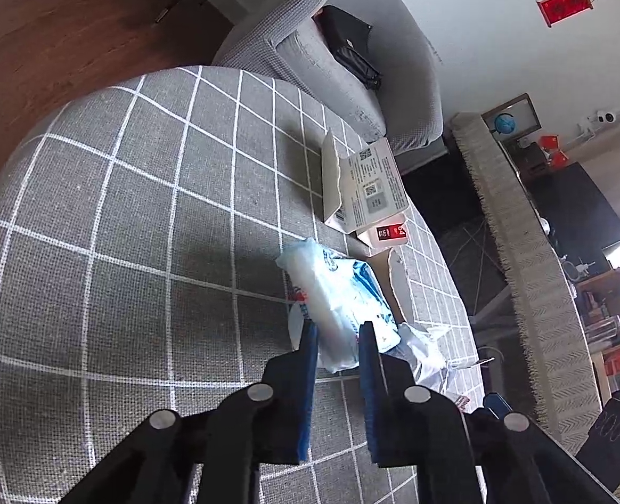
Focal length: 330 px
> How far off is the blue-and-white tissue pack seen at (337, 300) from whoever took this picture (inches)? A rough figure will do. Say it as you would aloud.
five inches
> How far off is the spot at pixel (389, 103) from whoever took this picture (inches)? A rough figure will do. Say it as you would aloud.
forty-three inches
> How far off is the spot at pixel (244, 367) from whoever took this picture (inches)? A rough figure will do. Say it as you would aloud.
five inches
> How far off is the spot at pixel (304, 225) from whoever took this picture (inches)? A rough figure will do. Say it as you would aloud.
eight inches
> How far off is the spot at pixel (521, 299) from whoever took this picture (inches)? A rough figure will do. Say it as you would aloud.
thirty-two inches
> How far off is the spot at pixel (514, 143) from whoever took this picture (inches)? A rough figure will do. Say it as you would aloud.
fifty-eight inches
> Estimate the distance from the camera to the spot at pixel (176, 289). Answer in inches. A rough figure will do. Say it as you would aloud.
five inches
